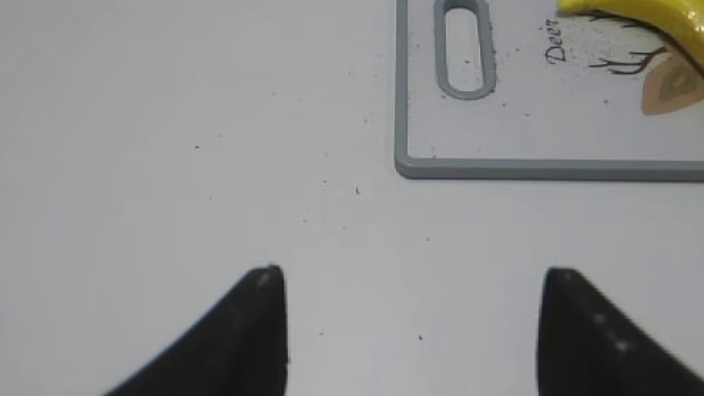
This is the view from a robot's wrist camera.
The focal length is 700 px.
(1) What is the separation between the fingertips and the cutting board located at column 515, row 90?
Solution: roughly 14.0 in
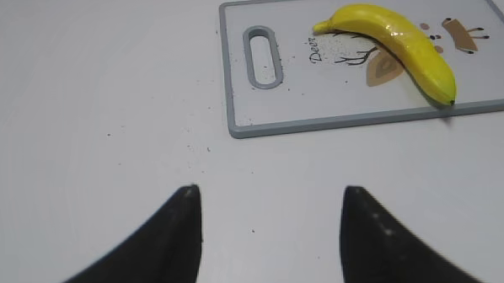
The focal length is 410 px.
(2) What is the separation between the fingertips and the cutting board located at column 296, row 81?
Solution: roughly 14.0 in
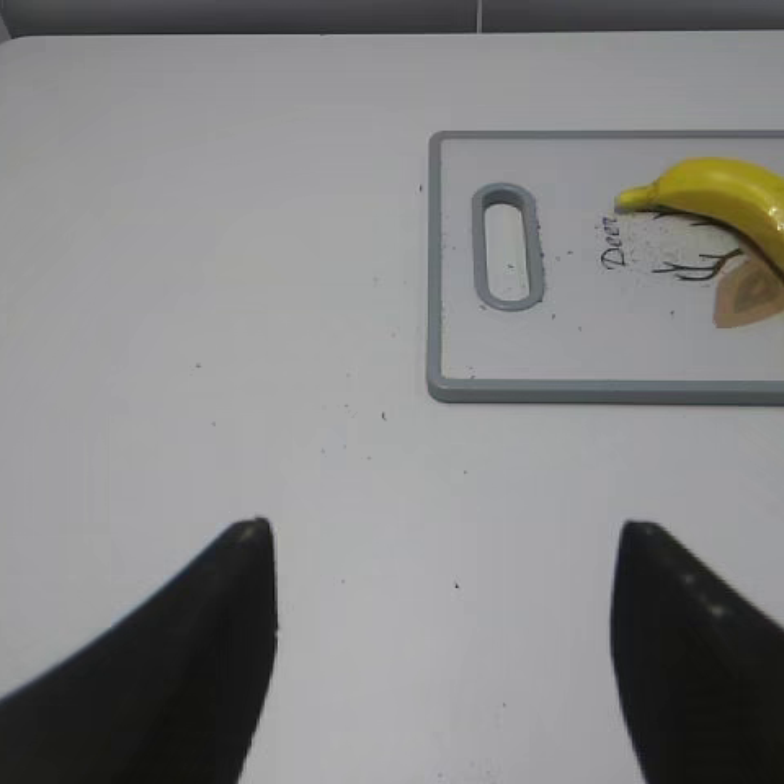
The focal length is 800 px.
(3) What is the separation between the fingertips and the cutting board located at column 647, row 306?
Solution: roughly 14.2 in
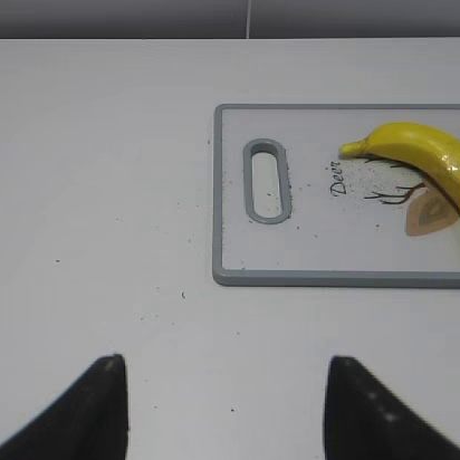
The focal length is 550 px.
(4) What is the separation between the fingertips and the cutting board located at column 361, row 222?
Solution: roughly 14.3 in
